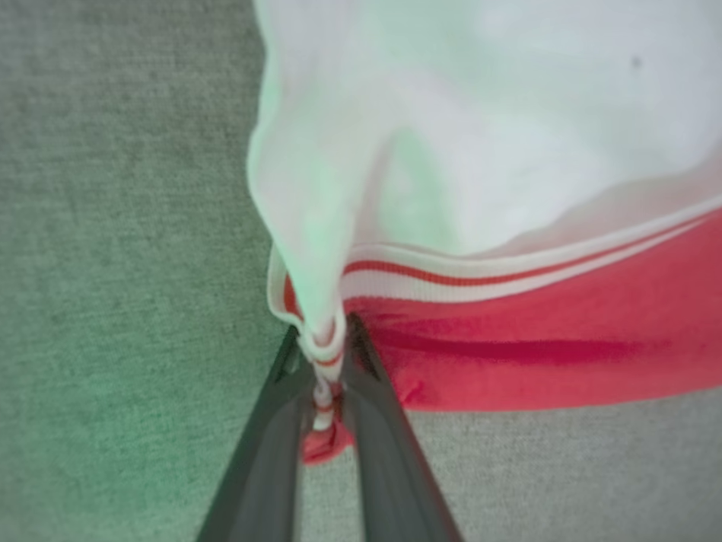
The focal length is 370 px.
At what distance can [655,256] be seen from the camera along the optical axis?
10.1 cm

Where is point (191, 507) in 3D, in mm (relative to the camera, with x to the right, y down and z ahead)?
(-50, 70, 106)

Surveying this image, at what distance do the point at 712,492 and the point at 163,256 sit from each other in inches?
8.65

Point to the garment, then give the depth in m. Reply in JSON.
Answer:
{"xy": [609, 333], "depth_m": 0.108}

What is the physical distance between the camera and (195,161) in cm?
7.7

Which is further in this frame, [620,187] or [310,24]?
[620,187]

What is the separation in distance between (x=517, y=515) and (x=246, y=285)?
0.412ft

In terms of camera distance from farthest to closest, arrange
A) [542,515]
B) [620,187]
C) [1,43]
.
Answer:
[542,515], [620,187], [1,43]

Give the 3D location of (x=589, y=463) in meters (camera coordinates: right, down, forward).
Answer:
(0.077, 0.065, 0.131)

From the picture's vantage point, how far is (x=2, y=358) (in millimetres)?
81

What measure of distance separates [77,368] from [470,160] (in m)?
0.104

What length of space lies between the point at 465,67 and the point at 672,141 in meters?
0.054

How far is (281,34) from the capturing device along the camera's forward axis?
0.069 meters

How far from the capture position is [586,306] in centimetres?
10.3

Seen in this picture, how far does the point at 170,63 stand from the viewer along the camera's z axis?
71mm

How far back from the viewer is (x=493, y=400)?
0.109 metres

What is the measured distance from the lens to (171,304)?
85 millimetres

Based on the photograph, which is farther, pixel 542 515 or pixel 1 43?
pixel 542 515
